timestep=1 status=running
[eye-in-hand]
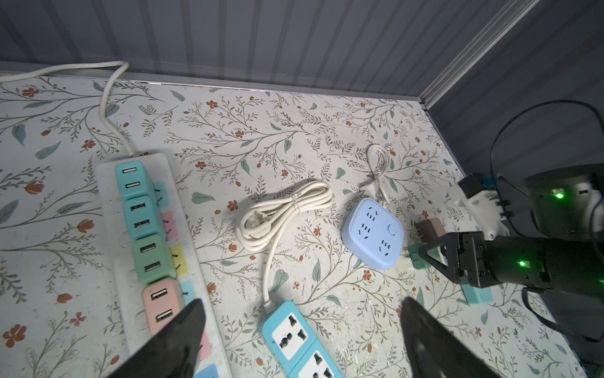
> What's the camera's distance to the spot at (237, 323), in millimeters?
266 millimetres
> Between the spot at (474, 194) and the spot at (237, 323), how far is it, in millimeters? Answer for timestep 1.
371 millimetres
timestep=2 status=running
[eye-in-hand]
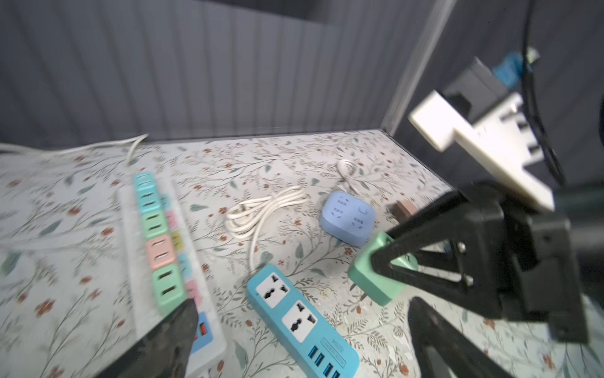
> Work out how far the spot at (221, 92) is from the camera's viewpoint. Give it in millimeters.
540 millimetres
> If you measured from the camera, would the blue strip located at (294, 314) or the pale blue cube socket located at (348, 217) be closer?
the blue strip
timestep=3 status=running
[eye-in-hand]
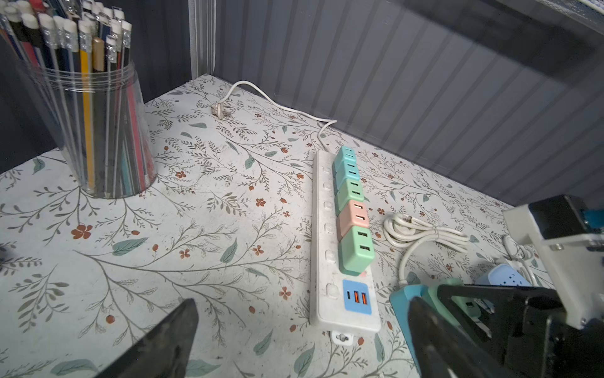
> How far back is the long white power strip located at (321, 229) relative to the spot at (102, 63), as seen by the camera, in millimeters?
118 millimetres
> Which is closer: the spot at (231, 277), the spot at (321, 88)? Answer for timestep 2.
the spot at (231, 277)
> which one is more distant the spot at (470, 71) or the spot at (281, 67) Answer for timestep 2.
the spot at (281, 67)
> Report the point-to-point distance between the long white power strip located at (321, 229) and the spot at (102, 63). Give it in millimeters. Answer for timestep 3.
283 millimetres
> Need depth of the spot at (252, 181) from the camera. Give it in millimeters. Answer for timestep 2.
476 millimetres
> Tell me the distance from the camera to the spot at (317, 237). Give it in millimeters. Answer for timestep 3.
294 millimetres
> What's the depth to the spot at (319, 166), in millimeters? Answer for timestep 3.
402 millimetres
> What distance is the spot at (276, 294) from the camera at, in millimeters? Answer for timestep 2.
280 millimetres
